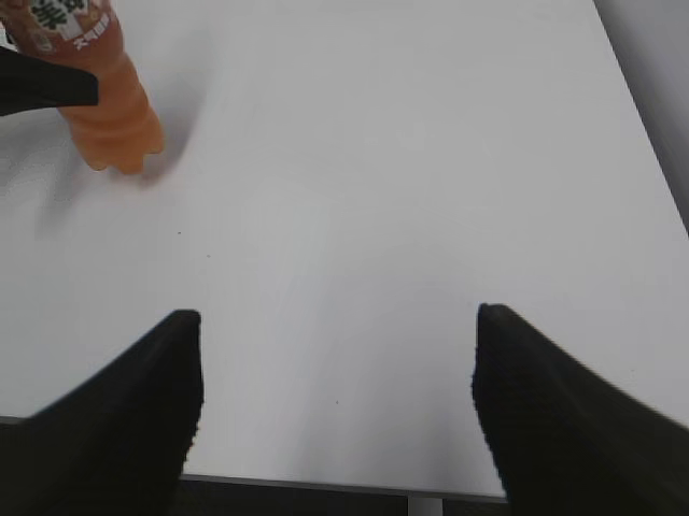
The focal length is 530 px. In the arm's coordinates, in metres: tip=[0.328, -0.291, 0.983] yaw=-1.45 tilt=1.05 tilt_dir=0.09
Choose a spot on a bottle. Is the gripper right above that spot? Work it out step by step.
Bottle: at (68, 32)
Spot straight below the gripper: (318, 507)
Error right in the image ≈ -0.141 m
Error up in the image ≈ 0.211 m
Image right, in the arm's axes = (cos(yaw), sin(yaw)) = (cos(-1.45), sin(-1.45)) = (0.121, -0.993)
Image up, in the arm's axes = (-sin(yaw), cos(yaw)) = (0.993, 0.121)
Move = error right × image right + error up × image up = -0.141 × (0.121, -0.993) + 0.211 × (0.993, 0.121) = (0.192, 0.166) m
Goal = tip + move = (0.328, -0.291) + (0.192, 0.166) = (0.520, -0.125) m
Distance to move = √(0.192² + 0.166²) = 0.254 m
Lined up (within 0.02 m)? 0.254 ≥ 0.02, so no
